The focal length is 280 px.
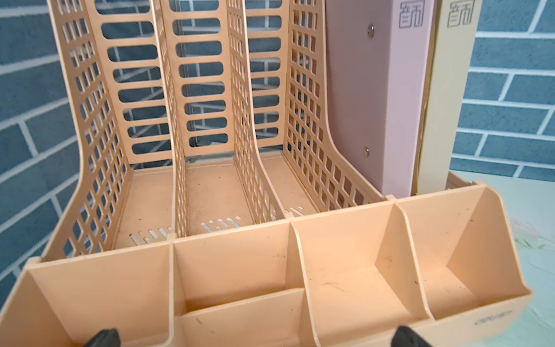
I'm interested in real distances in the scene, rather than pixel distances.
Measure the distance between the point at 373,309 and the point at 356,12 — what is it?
211 mm

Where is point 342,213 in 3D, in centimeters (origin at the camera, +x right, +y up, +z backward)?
(4.5, -2.7, -20.4)

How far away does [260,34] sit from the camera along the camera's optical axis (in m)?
0.372

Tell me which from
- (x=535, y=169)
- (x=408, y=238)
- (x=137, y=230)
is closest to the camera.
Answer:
(x=408, y=238)

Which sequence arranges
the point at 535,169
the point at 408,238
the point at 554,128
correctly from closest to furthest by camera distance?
the point at 408,238, the point at 554,128, the point at 535,169

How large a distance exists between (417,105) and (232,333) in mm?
181

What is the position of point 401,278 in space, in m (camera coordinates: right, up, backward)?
(0.092, -0.074, -0.221)

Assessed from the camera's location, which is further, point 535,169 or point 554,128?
point 535,169

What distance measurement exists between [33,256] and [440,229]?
15.77 inches

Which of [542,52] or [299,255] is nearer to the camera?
[299,255]

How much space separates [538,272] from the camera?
0.293m

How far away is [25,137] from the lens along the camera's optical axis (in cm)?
25.6

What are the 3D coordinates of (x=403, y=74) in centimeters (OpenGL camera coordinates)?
(7.7, 5.8, -18.3)

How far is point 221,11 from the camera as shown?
337mm

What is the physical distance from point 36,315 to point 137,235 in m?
0.155

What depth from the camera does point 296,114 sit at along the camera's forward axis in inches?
15.38

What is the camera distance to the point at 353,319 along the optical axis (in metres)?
0.216

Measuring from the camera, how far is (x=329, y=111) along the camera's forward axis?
1.025 ft

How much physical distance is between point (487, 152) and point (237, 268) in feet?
1.395

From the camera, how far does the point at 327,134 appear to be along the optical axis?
0.987 ft

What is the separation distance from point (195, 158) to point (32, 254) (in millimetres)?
241

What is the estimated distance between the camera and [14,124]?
0.243 m

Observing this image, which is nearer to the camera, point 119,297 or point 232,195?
point 119,297
